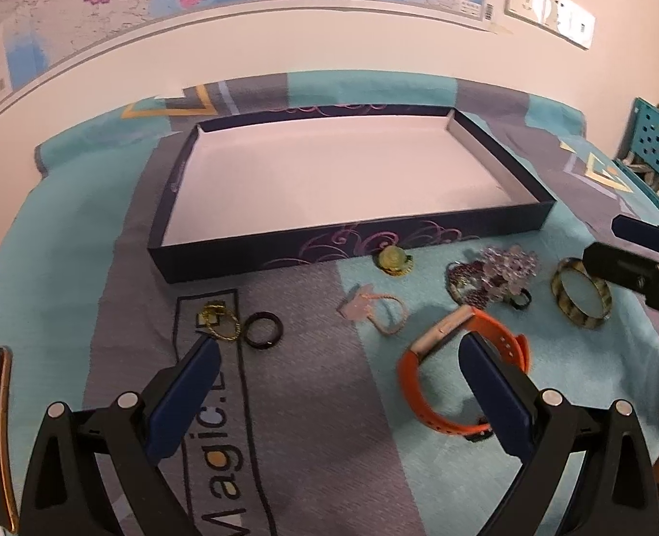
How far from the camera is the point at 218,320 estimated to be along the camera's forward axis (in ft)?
0.517

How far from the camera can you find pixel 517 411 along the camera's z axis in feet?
0.203

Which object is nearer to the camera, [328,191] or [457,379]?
[457,379]

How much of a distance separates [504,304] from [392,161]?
164 millimetres

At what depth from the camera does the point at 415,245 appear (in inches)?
7.48

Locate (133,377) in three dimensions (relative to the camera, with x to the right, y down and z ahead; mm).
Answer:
(-108, 61, 130)

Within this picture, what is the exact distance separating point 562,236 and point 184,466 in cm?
31.7

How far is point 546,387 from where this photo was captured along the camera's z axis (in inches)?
4.99

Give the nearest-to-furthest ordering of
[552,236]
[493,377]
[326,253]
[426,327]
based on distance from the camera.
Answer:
[493,377]
[426,327]
[326,253]
[552,236]

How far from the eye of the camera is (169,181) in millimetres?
193

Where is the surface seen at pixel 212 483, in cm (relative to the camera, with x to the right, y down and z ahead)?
(-5.3, 9.8, 10.1)

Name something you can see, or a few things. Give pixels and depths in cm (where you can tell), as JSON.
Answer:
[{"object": "green pendant", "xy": [394, 260], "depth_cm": 17.8}, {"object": "shallow navy box", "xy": [351, 250], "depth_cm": 18.1}, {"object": "pink ring", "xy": [377, 311]}, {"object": "black ring", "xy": [263, 330]}, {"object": "gold chain ring", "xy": [220, 323]}, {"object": "tortoiseshell bangle", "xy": [580, 298]}]

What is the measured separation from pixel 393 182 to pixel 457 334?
14.0cm

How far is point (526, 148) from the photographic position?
0.302m

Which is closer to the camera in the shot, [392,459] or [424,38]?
[392,459]

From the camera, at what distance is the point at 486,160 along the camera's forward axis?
26.3 centimetres

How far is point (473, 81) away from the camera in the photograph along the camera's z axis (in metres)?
0.368

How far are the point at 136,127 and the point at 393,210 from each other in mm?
364
